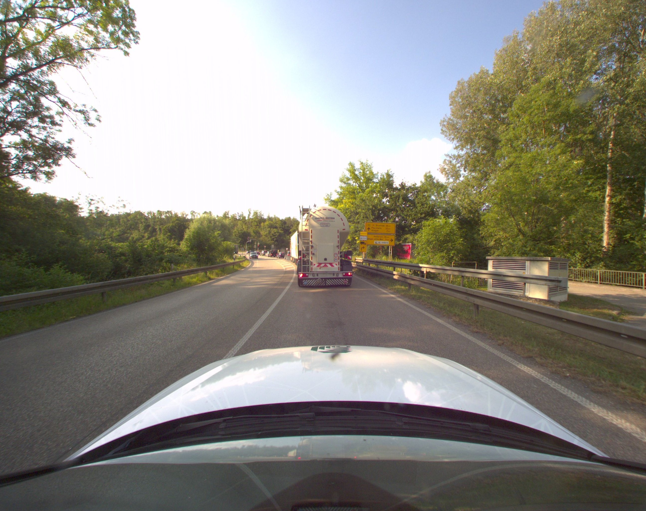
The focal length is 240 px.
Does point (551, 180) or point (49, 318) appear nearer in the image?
point (49, 318)

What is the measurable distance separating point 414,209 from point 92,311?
2736 centimetres

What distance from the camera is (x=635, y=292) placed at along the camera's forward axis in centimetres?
1473

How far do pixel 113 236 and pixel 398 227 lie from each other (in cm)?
2655

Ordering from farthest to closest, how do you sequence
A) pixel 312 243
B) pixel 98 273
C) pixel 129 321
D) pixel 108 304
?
1. pixel 98 273
2. pixel 312 243
3. pixel 108 304
4. pixel 129 321

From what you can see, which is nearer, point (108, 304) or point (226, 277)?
point (108, 304)

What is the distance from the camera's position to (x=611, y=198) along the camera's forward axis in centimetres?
2448

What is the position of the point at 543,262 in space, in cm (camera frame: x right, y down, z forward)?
(819, 33, 916)

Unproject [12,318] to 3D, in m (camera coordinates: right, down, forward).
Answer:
(-6.93, 1.40, 5.31)

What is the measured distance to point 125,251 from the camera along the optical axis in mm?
22766

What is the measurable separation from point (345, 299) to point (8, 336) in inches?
303

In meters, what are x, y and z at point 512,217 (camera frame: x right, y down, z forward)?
(9.55, -1.85, 12.50)

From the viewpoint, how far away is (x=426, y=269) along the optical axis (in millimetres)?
10990

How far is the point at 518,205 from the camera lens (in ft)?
37.2

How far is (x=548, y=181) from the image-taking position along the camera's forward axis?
11272 millimetres

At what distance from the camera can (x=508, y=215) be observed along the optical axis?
13.4 m

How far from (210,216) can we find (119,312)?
48658 mm

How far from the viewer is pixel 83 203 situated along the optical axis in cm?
2019

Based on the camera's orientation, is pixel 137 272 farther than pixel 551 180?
Yes

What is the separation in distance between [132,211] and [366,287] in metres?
23.0

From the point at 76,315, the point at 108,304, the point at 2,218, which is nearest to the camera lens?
the point at 76,315

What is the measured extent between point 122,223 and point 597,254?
44329mm

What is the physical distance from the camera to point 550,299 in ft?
25.5
